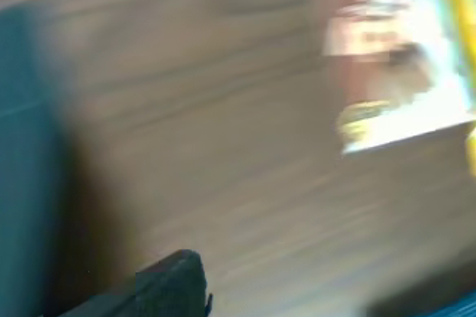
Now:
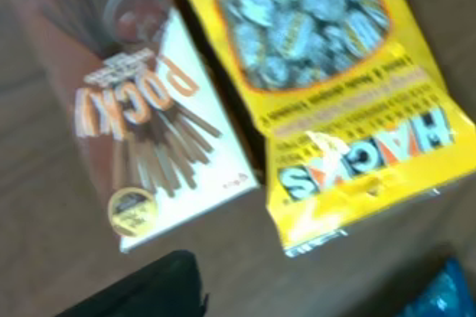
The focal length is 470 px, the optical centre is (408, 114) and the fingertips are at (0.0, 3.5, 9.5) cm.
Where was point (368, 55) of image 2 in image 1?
out of view
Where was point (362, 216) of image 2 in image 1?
out of view
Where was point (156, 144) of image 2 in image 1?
[388, 72]
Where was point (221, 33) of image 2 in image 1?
out of view
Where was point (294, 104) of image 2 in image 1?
out of view
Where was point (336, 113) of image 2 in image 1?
out of view
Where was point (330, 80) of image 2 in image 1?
out of view
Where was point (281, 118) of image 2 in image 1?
out of view
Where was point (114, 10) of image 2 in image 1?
out of view
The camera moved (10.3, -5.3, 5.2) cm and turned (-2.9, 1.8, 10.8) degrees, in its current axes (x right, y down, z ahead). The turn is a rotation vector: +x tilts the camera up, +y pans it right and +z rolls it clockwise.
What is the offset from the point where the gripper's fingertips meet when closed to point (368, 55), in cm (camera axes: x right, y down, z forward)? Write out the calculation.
Same point in image 1: out of view, so can't triangulate
Depth by eye: about 23.7 cm
Right of the camera = (x - centre x) * depth / focal length = (368 - 408) * 23.7 / 470 = -2.0 cm
Down from the camera = (y - centre y) * depth / focal length = (55 - 114) * 23.7 / 470 = -3.0 cm
Offset = (right, down, depth) - fingertips = (-2.0, -3.0, 23.7) - (0.0, 3.5, 9.5) = (-2.0, -6.5, 14.2) cm
Would the fingertips close on that exact spot? no
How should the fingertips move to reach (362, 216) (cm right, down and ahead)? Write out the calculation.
Same point in image 1: out of view, so can't triangulate
Depth by eye: about 24.4 cm
Right of the camera = (x - centre x) * depth / focal length = (362 - 408) * 24.4 / 470 = -2.4 cm
Down from the camera = (y - centre y) * depth / focal length = (216 - 114) * 24.4 / 470 = 5.3 cm
Offset = (right, down, depth) - fingertips = (-2.4, 5.3, 24.4) - (0.0, 3.5, 9.5) = (-2.4, 1.8, 14.9) cm
Would the fingertips close on that exact spot? no
